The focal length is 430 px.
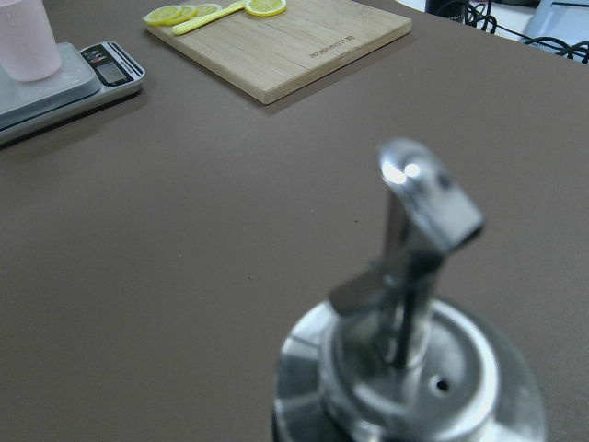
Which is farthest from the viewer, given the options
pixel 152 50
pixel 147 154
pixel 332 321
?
pixel 152 50

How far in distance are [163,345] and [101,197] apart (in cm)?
17.6

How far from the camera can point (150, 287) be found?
31.3 centimetres

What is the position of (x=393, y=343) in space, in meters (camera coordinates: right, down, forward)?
(0.033, 0.041, 0.143)

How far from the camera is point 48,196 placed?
39.8cm

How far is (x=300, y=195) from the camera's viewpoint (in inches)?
14.37

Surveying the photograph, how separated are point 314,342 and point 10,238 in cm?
31.5

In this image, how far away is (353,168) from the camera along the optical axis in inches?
15.07

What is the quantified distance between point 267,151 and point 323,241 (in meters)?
0.13

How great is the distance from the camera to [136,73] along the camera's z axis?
511 mm

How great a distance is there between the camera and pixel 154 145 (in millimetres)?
439

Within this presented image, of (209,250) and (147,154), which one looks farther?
(147,154)

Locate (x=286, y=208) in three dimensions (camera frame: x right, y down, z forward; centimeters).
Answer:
(-0.7, -0.9, 35.6)

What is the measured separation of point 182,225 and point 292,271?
0.11 meters

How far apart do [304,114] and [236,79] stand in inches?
4.07

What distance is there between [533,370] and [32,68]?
0.54 meters

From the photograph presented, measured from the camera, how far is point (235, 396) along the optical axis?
0.25 metres

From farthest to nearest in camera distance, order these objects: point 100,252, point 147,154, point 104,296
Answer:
point 147,154, point 100,252, point 104,296

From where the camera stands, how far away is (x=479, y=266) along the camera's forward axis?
297 mm

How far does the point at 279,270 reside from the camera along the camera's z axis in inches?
12.30

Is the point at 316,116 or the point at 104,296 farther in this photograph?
the point at 316,116

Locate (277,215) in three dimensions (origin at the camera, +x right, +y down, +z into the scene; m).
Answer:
(-0.015, -0.004, 0.352)

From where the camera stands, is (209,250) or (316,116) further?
(316,116)
